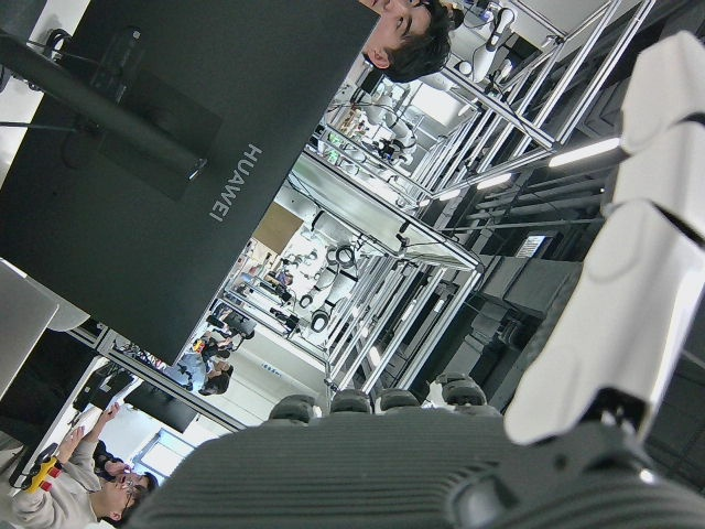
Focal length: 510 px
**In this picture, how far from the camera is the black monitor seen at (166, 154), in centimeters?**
57.5 centimeters.

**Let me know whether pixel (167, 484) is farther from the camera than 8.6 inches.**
No.

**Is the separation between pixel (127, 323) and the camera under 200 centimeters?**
Yes.

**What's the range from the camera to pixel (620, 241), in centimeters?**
15.7 centimeters.

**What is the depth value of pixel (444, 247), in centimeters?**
220.8 centimeters.

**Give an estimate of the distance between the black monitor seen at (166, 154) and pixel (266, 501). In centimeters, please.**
52.7 centimeters.

